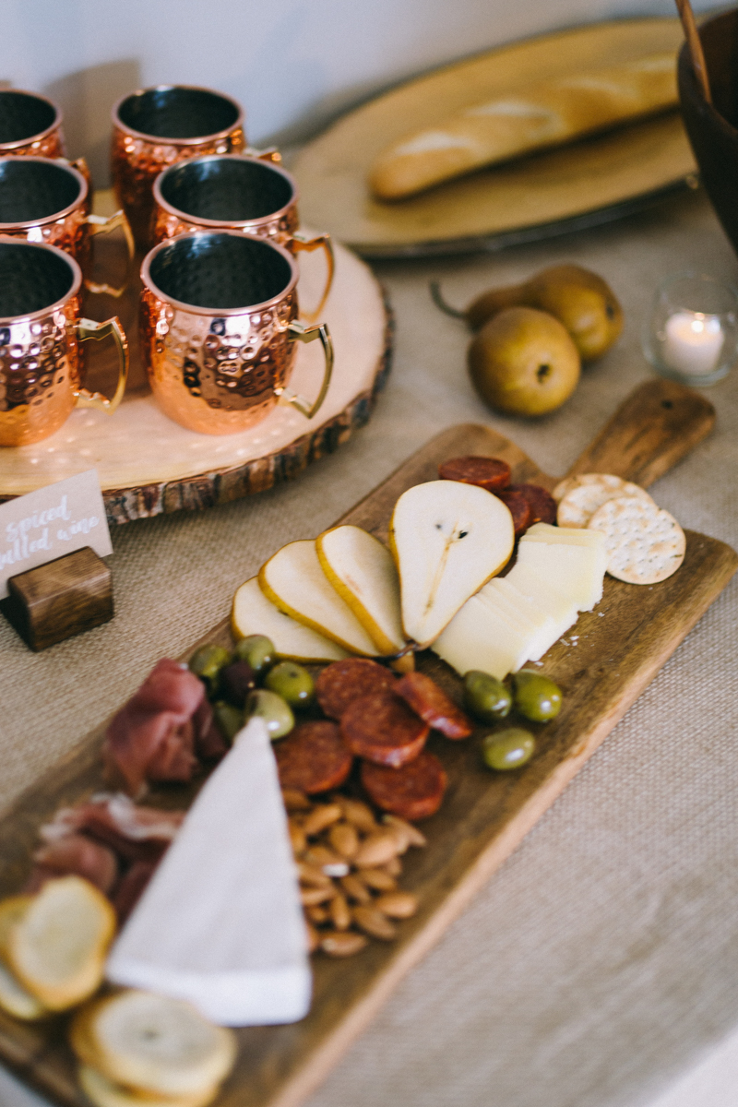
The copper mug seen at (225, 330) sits 65.9 centimetres from the camera.
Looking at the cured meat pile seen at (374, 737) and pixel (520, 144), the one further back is pixel (520, 144).
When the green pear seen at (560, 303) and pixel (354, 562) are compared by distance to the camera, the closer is pixel (354, 562).
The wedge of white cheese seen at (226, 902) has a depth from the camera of 51.7 centimetres.
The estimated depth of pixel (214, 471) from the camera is 69.9 centimetres.
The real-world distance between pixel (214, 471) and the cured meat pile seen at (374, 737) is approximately 19.5 centimetres.
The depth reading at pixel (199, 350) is 66.5 centimetres.
